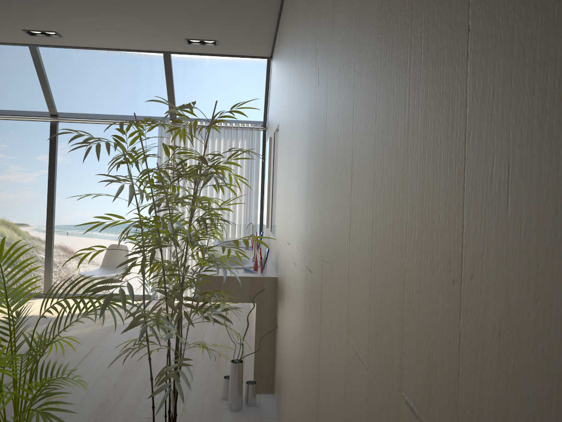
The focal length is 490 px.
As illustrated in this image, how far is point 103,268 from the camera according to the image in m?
5.45

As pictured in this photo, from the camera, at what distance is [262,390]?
3.31 meters

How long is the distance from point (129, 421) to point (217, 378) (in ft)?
2.59

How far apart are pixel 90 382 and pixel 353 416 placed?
2897 millimetres

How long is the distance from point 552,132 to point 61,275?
16.4m

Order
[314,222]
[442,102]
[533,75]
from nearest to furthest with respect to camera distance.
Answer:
[533,75] → [442,102] → [314,222]

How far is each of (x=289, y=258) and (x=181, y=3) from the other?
2.33 metres

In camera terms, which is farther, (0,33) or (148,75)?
(148,75)

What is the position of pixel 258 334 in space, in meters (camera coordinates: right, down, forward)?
(-0.15, 0.81, 3.28)

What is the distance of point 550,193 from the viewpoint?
0.37 metres

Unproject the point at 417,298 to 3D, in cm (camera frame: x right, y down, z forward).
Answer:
(18, 12, 65)

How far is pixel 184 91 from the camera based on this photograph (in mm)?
15748

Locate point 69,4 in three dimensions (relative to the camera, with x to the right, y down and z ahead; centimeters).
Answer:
(-166, -162, 374)

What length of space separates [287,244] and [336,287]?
138 centimetres

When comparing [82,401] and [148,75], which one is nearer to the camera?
[82,401]

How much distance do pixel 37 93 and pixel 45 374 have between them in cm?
1433

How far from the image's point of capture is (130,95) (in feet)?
50.7

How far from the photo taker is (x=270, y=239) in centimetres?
425

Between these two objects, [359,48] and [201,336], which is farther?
[201,336]

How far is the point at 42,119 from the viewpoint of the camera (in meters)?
5.49

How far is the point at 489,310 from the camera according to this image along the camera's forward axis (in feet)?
1.51

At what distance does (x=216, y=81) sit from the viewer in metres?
15.8

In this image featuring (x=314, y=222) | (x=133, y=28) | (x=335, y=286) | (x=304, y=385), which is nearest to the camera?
(x=335, y=286)
